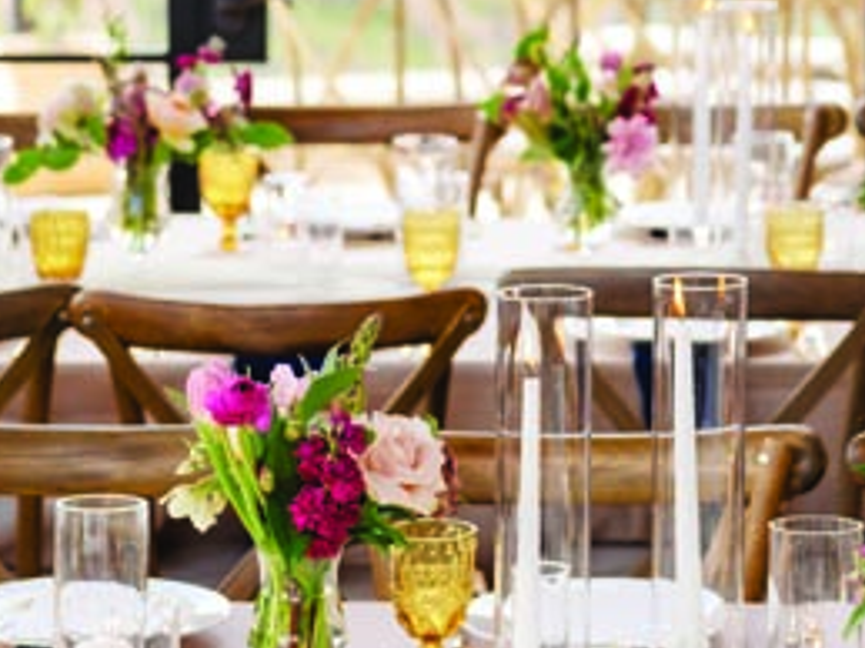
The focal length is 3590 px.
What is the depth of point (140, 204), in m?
5.227
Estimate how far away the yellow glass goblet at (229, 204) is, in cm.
527.0
